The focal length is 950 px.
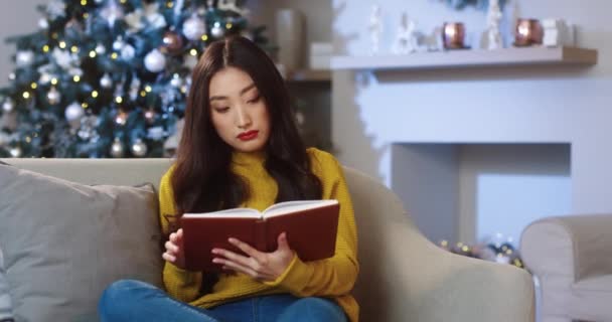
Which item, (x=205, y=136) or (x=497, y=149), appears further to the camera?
(x=497, y=149)

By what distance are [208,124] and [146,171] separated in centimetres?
23

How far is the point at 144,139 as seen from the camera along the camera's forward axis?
13.1 ft

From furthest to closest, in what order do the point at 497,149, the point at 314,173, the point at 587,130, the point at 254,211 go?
1. the point at 497,149
2. the point at 587,130
3. the point at 314,173
4. the point at 254,211

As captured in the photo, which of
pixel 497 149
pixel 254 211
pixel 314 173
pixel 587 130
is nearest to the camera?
pixel 254 211

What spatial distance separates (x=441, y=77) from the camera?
155 inches

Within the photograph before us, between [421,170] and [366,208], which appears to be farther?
[421,170]

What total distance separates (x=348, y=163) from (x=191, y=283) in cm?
247

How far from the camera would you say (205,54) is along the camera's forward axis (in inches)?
74.8

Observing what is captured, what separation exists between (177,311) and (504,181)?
2.80 m

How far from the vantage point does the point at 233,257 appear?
1.54m

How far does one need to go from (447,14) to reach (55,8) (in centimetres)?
171

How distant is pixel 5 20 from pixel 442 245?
2.31 m

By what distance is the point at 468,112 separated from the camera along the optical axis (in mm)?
3863

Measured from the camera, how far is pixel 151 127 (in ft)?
13.1

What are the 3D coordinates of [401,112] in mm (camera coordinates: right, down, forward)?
(409, -210, 4066)

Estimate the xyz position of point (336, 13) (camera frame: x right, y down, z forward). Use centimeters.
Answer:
(14, -66, 426)

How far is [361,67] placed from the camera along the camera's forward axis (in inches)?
156

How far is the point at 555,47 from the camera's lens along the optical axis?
11.1 ft

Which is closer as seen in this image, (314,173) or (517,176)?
(314,173)

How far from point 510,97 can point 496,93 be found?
6cm

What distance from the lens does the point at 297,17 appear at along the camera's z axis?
4.61 meters

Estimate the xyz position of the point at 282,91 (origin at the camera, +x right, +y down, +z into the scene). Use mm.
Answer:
(-47, -140, 1890)
